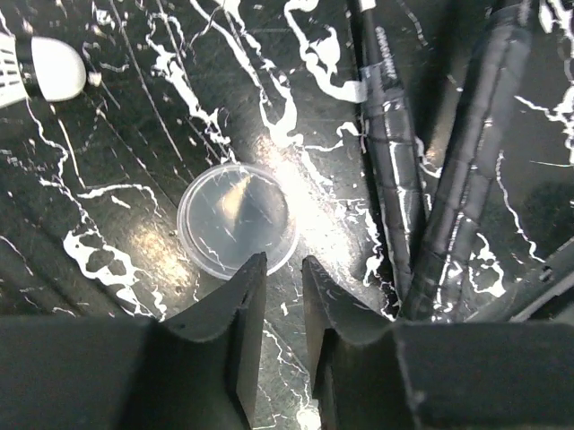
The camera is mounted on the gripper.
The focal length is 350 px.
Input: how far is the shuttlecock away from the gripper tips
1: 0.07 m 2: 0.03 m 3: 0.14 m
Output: 3
